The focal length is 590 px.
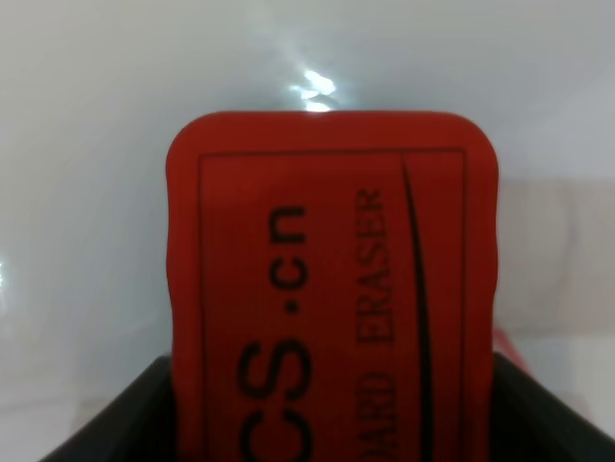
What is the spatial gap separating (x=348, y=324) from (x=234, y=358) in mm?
18

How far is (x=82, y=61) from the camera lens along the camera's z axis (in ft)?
0.359

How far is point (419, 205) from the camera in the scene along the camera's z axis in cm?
8.7

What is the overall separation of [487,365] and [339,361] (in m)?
0.023

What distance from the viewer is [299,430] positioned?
9.0 cm

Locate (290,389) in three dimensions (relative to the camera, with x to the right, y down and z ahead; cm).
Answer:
(-0.3, 2.4, 8.9)

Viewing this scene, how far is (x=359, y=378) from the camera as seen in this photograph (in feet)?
0.294

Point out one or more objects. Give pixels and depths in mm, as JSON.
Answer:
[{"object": "eraser", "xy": [326, 240], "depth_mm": 87}]

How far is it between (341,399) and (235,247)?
0.028 meters

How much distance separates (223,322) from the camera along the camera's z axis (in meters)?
0.088

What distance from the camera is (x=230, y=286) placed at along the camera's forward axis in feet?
0.287

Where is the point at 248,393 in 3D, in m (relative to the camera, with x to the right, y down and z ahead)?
(-0.009, 0.024, 0.089)

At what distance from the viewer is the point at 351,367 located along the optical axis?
0.089m

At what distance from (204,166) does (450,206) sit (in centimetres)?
3.7

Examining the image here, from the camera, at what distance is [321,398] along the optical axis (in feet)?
0.294
